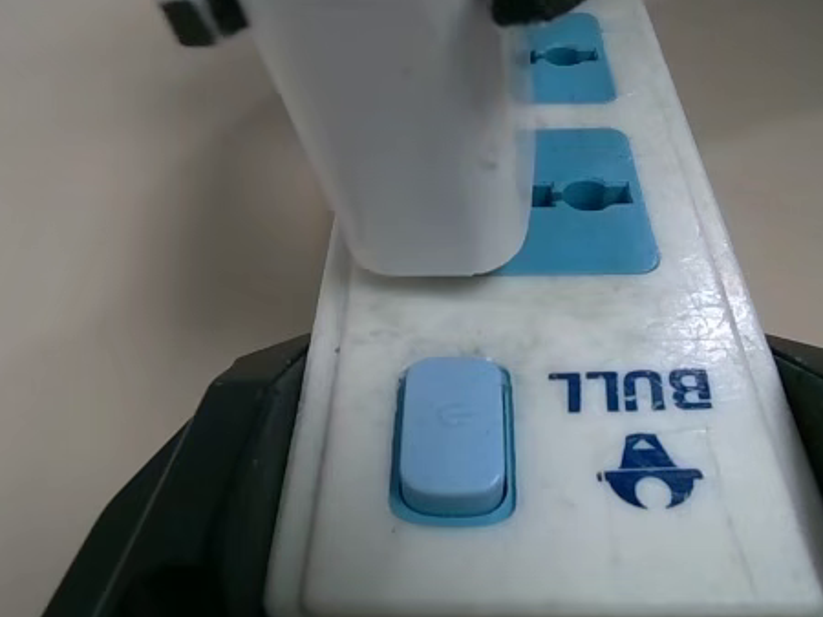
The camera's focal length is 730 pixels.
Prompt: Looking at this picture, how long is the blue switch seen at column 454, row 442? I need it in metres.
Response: It's about 0.019 m long.

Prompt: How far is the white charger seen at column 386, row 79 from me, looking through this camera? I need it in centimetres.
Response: I'd estimate 6.2 cm.

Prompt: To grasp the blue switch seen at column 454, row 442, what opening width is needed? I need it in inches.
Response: Maybe 0.5 in.

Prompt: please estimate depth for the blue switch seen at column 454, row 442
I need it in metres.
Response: Close to 0.075 m.

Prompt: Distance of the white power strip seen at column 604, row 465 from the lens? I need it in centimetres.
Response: Approximately 7.6 cm.

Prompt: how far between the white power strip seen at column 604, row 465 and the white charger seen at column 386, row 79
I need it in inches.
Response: Roughly 1.7 in.

